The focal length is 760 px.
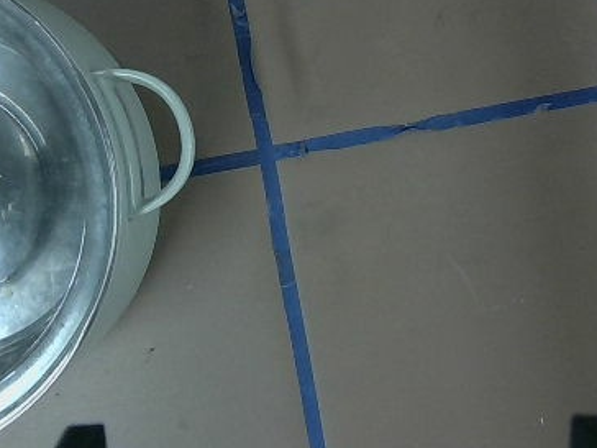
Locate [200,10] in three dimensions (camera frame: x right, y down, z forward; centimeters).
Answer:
(-6.1, -13.2, 46.4)

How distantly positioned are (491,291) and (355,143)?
127 millimetres

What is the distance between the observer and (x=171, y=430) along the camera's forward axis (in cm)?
49.4

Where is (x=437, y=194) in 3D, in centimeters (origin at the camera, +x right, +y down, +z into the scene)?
(8.7, -1.9, 48.2)

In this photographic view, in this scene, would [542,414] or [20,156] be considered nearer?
[20,156]

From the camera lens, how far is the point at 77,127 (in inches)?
13.79

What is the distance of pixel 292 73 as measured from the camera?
47.1cm

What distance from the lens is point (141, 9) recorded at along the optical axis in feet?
1.518

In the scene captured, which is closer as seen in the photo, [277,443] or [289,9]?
[289,9]

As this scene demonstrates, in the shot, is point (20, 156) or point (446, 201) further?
point (446, 201)

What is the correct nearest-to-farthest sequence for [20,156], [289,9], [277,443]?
1. [20,156]
2. [289,9]
3. [277,443]

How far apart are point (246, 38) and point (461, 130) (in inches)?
5.76

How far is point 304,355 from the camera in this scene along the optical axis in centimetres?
49.1

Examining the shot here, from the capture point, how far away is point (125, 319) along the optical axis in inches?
19.06

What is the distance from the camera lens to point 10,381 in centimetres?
35.8

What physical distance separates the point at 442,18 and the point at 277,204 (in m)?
0.155

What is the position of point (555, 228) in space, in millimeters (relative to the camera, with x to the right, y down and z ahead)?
(162, 3, 488)

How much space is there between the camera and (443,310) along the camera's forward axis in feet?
1.611

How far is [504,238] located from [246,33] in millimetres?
207

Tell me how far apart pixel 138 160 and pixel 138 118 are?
0.024 m

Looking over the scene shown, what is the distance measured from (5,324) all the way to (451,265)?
0.267m

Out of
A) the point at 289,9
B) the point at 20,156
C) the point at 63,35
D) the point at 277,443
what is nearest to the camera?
the point at 63,35

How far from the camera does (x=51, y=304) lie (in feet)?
1.377
